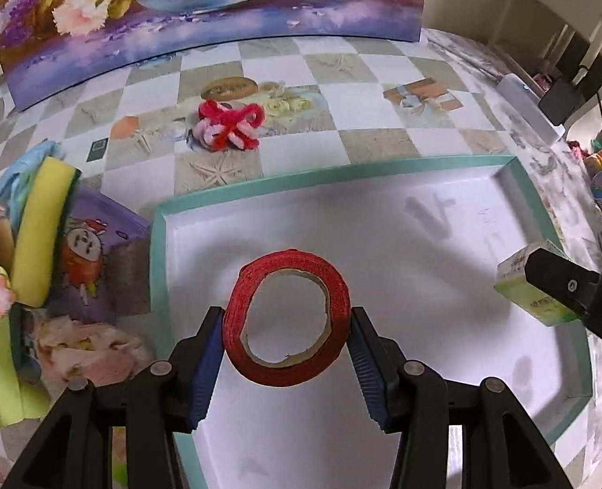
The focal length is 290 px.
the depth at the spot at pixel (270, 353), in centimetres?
15.2 centimetres
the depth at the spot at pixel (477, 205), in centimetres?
20.6 centimetres
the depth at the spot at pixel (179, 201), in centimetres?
15.5 centimetres
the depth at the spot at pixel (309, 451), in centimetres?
13.2 centimetres
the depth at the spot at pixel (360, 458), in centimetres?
13.1 centimetres
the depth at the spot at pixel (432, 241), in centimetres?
18.8 centimetres
